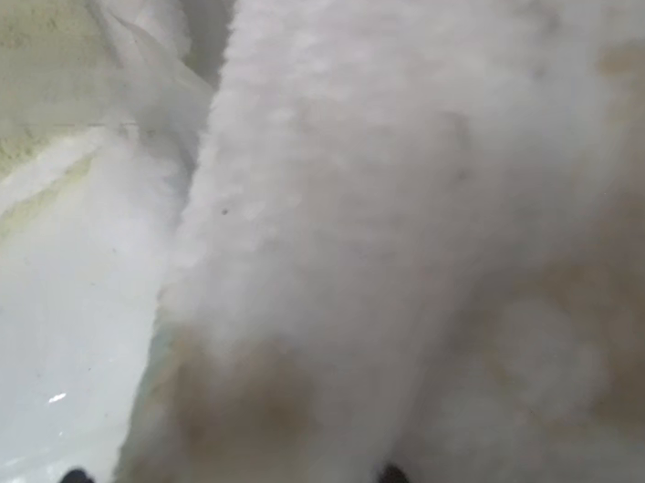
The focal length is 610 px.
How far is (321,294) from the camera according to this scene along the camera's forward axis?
0.304ft

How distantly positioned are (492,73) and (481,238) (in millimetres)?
25

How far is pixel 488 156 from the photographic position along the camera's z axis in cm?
10.1

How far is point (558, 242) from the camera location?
103 millimetres

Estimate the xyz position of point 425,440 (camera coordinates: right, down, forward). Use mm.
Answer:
(14, 26, 98)

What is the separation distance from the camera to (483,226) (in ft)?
0.333

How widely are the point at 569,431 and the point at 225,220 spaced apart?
5.8 centimetres

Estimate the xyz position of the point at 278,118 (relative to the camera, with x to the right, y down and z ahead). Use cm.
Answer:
(-0.7, -1.9, 9.8)

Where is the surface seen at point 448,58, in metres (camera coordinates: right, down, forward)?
(0.020, -0.029, 0.103)

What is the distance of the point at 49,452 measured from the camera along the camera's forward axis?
0.886 ft

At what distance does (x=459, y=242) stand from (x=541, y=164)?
17 mm

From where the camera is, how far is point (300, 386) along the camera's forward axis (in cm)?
9.0

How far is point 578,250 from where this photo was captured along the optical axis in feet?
0.338

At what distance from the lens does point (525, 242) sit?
103mm

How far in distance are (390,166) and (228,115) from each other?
0.089 ft

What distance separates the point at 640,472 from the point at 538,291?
0.026 m

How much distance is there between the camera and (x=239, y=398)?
87 mm
